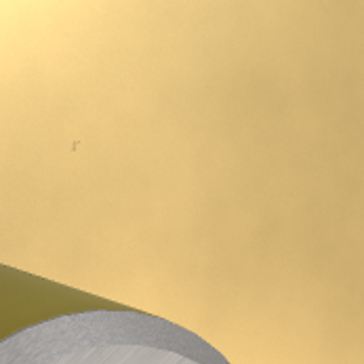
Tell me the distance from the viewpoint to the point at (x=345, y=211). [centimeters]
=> approximately 29.1 cm
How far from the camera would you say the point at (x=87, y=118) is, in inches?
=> approximately 8.9 in
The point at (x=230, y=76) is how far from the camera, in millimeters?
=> approximately 258 mm
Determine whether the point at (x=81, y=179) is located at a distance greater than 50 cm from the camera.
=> no
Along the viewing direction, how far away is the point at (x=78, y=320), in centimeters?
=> approximately 9.3 cm
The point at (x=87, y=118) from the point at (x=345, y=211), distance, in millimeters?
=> approximately 117 mm
